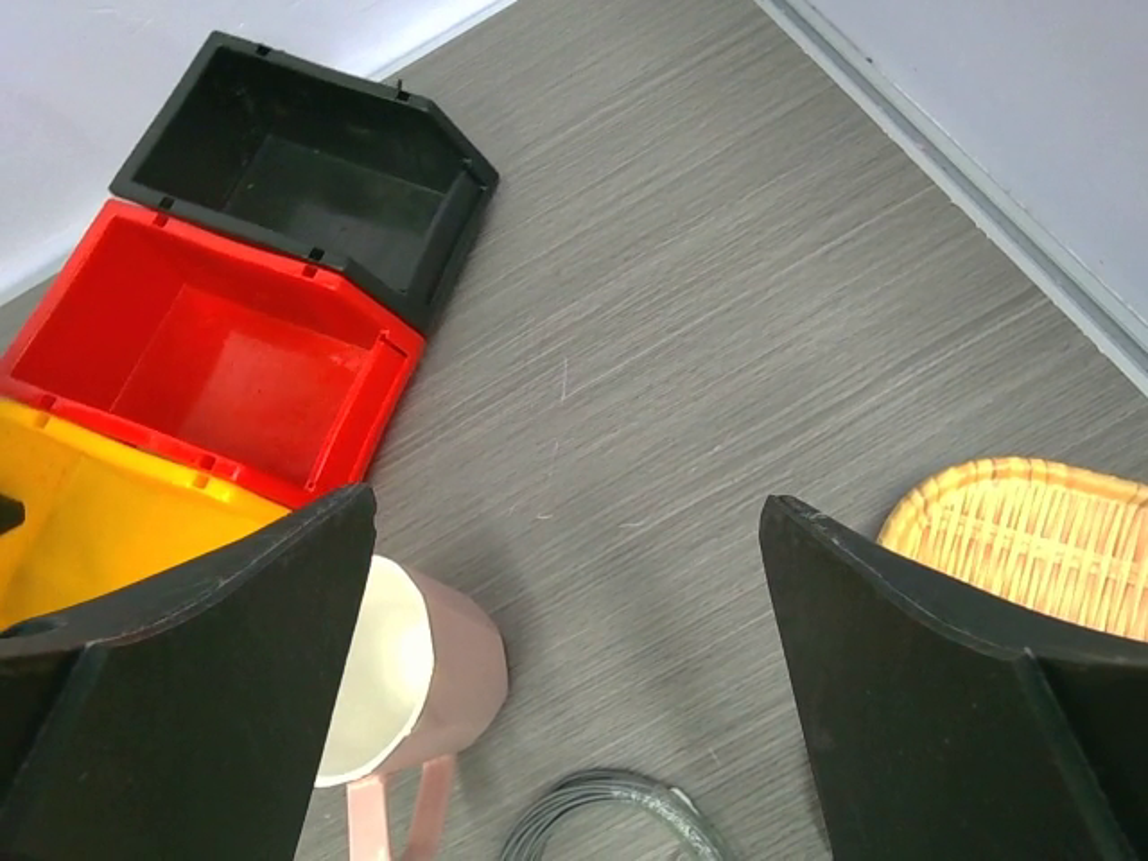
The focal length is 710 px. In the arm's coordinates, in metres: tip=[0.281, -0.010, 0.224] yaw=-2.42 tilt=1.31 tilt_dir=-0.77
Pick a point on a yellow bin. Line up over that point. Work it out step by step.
Yellow bin: at (113, 512)
Spot straight below the gripper: (694, 641)
Offset right in the picture ≈ -0.347 m
Offset up in the picture ≈ 0.083 m
Picture right, in the arm's axes = (cos(yaw), sin(yaw)) = (cos(-2.42), sin(-2.42)) = (-0.751, -0.661)
Picture up, in the arm's axes = (-sin(yaw), cos(yaw)) = (0.661, -0.751)
Move = offset right × picture right + offset up × picture up = -0.347 × (-0.751, -0.661) + 0.083 × (0.661, -0.751) = (0.315, 0.167) m
Target = tip + move = (0.281, -0.010) + (0.315, 0.167) = (0.596, 0.157) m
Distance to move = √(0.315² + 0.167²) = 0.357 m
Already lined up (within 0.02 m)? 0.357 ≥ 0.02, so no
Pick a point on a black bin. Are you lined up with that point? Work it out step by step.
Black bin: at (320, 165)
Spot straight below the gripper: (694, 641)
Offset right in the picture ≈ -0.239 m
Offset up in the picture ≈ 0.329 m
Picture right, in the arm's axes = (cos(yaw), sin(yaw)) = (cos(-2.42), sin(-2.42)) = (-0.751, -0.661)
Picture up, in the arm's axes = (-sin(yaw), cos(yaw)) = (0.661, -0.751)
Move = offset right × picture right + offset up × picture up = -0.239 × (-0.751, -0.661) + 0.329 × (0.661, -0.751) = (0.397, -0.089) m
Target = tip + move = (0.281, -0.010) + (0.397, -0.089) = (0.678, -0.099) m
Distance to move = √(0.397² + (-0.089)²) = 0.407 m
Lined up (within 0.02 m)? 0.407 ≥ 0.02, so no
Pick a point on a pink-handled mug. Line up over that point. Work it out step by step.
Pink-handled mug: at (424, 677)
Spot straight below the gripper: (694, 641)
Offset right in the picture ≈ -0.081 m
Offset up in the picture ≈ -0.024 m
Picture right, in the arm's axes = (cos(yaw), sin(yaw)) = (cos(-2.42), sin(-2.42)) = (-0.751, -0.661)
Picture up, in the arm's axes = (-sin(yaw), cos(yaw)) = (0.661, -0.751)
Move = offset right × picture right + offset up × picture up = -0.081 × (-0.751, -0.661) + (-0.024) × (0.661, -0.751) = (0.045, 0.072) m
Target = tip + move = (0.281, -0.010) + (0.045, 0.072) = (0.326, 0.062) m
Distance to move = √(0.045² + 0.072²) = 0.085 m
Already lined up (within 0.02 m)? 0.085 ≥ 0.02, so no
